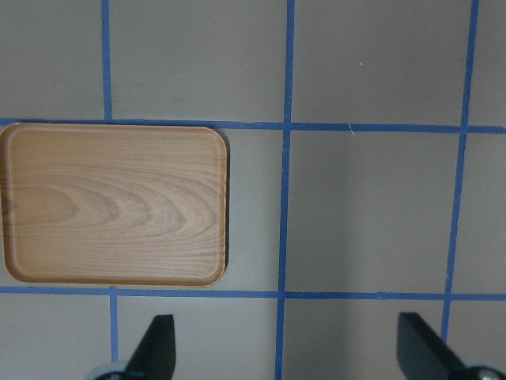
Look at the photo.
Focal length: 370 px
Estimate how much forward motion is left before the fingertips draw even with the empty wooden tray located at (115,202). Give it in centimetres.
Roughly 35.3cm.
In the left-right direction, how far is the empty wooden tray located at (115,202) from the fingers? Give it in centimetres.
For the empty wooden tray located at (115,202): 21.0cm left.
